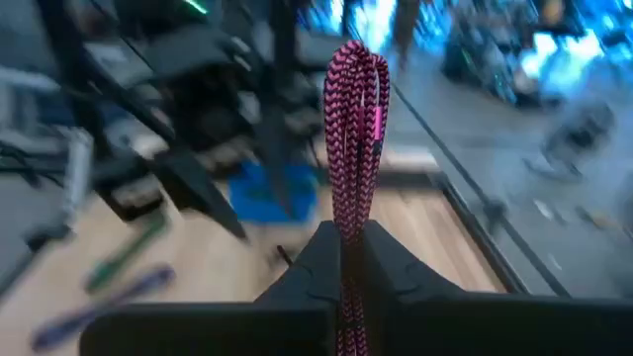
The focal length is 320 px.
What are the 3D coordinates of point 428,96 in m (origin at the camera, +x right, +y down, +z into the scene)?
(1.488, -1.096, 4.151)

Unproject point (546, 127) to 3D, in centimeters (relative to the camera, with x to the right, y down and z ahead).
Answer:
(262.5, -60.7, 358.6)

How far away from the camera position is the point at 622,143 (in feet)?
10.889

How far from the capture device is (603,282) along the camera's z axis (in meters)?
1.728

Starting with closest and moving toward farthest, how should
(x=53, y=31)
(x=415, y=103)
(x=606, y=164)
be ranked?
1. (x=53, y=31)
2. (x=606, y=164)
3. (x=415, y=103)

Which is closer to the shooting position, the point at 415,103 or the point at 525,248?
the point at 525,248

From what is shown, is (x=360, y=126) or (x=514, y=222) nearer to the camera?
(x=360, y=126)

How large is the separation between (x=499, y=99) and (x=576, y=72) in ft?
2.970

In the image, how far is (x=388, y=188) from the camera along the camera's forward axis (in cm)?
72.4

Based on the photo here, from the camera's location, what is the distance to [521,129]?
347.8cm

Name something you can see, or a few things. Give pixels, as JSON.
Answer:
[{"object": "looped red-and-black braided USB cable", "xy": [353, 138]}]

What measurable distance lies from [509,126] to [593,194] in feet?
4.165

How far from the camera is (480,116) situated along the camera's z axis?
3694mm

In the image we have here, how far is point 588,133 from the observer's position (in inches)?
99.63

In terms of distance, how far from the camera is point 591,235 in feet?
6.736

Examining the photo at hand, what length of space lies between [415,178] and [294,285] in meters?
0.719

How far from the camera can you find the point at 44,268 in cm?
46.5

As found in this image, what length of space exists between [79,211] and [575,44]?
540.7 centimetres
